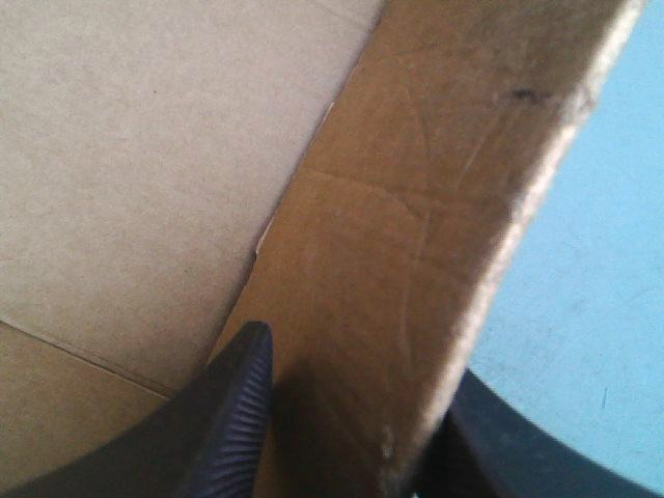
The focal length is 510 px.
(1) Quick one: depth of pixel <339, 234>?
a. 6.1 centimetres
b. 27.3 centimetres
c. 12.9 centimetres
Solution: c.
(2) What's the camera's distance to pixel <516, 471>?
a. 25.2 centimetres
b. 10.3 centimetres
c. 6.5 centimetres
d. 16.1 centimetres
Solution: c.
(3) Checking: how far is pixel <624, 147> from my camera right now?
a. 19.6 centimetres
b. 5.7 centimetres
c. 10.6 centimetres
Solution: a.
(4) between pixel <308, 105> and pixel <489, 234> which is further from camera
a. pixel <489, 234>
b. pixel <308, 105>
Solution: b.
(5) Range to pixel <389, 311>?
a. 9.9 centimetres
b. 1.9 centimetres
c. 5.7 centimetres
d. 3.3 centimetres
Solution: a.
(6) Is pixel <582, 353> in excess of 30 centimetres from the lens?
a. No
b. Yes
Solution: a.
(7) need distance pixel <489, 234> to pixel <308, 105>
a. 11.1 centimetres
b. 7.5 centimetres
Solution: a.
